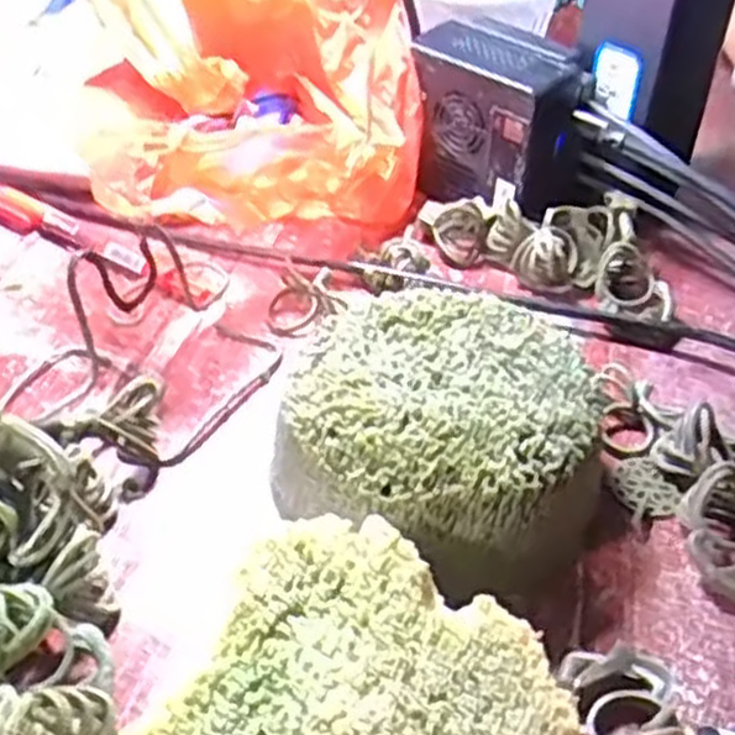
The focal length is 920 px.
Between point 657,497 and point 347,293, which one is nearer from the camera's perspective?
point 657,497

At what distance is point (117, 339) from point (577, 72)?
229mm

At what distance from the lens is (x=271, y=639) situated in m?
0.226

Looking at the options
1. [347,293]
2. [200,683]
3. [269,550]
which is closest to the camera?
[200,683]

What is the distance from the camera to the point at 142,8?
0.426m

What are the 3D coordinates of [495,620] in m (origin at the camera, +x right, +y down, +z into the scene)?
(0.032, 0.064, 0.231)

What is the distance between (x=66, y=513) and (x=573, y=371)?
0.165 metres

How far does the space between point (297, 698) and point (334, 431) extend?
0.291 feet

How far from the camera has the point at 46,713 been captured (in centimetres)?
21.1

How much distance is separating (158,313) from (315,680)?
21.4 cm

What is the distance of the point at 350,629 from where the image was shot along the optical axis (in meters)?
0.230

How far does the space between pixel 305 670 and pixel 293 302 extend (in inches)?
8.01

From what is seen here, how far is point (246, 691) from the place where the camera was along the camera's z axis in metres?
0.215

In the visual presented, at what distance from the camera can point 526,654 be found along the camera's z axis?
0.224 metres

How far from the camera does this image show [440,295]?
33.1 centimetres

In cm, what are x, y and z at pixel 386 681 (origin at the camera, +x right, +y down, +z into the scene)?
(0.4, 7.5, 21.8)

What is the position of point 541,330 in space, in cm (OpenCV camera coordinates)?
(6.1, -1.3, 32.1)

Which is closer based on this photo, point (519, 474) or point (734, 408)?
point (519, 474)

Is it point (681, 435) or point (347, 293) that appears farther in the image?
point (347, 293)

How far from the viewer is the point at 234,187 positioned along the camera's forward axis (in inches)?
14.22

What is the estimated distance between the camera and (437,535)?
0.271 metres

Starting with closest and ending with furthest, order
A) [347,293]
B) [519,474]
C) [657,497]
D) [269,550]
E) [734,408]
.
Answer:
[269,550], [519,474], [657,497], [734,408], [347,293]

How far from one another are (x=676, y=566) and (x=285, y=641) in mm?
139
